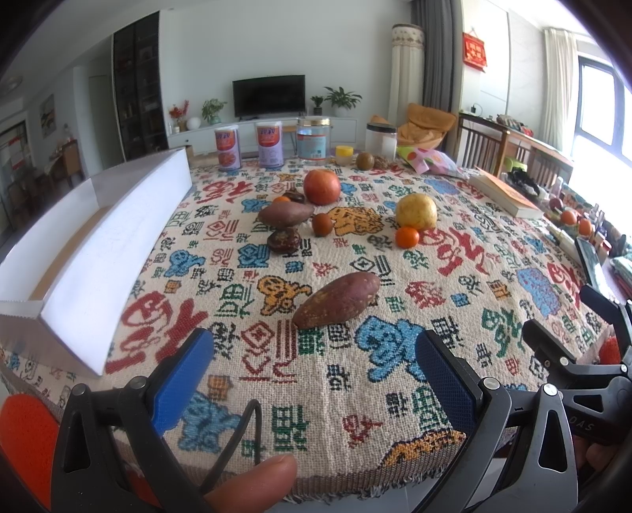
is the sweet potato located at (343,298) more than 93 millimeters across
Options: No | Yes

No

What horizontal direction, left or right, takes the long white box located at (128,202) to the sweet potato in this picture?
Options: left | right

right

